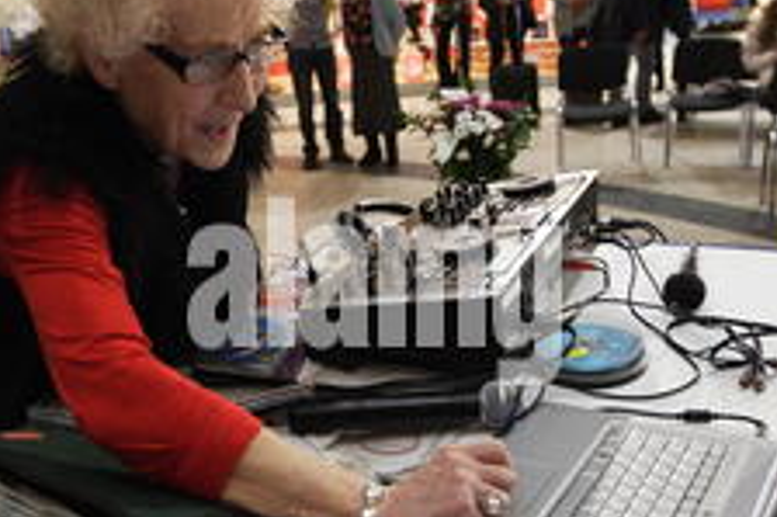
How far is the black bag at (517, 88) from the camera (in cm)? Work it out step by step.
Opposite edges: (531, 62), (531, 113)
Physical size ≈ 25.9 cm
Size in pixels = 113 - 62 = 51 px
Focal length ≈ 860 px
Distance from the camera = focal length * physical size / size in pixels = 860 * 25.9 / 51 = 436.7 cm
